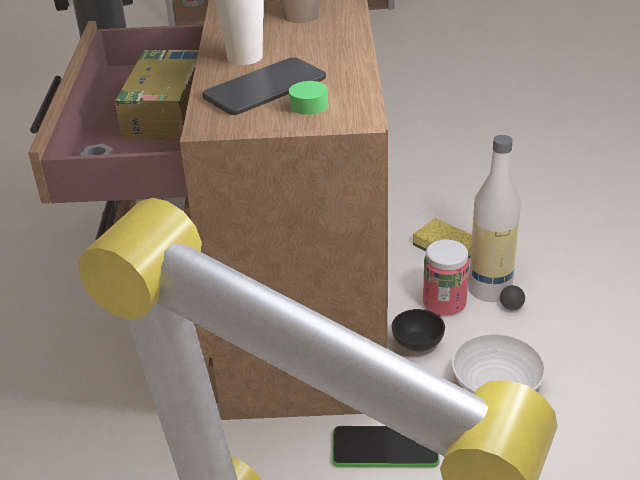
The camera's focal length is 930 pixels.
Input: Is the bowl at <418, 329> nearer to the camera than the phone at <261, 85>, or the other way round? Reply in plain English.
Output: In the depth comparison of the phone at <261, 85> and the bowl at <418, 329>, the closer one is the phone.
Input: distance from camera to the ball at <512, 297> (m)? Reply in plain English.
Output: Looking through the camera, the ball at <512, 297> is about 1.55 meters away.
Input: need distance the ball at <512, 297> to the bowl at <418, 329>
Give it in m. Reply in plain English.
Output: The 3D distance between the ball at <512, 297> and the bowl at <418, 329> comes to 0.17 meters.
